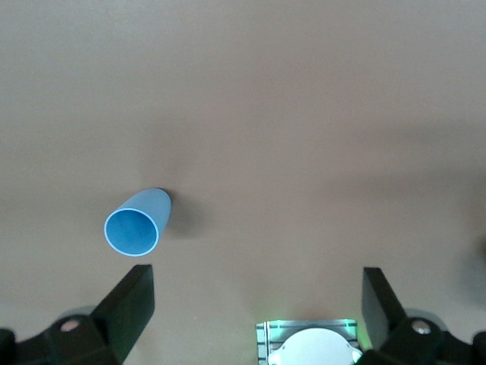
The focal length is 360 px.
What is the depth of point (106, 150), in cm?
58.0
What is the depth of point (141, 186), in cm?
59.8
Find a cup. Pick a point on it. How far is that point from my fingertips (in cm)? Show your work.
Where the fingertips would meet: pixel (261, 275), depth ≈ 16.4 cm
Cup: pixel (134, 226), depth ≈ 56.3 cm
Forward = object depth − fingertip depth = 56.3 − 16.4 = 39.9 cm
Right of the fingertips ≈ -22.9 cm
Down from the fingertips ≈ 6.9 cm
Total distance = √(forward² + right² + down²) = √(39.9² + (-22.9)² + 6.9²) = 46.5 cm
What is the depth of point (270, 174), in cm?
59.3
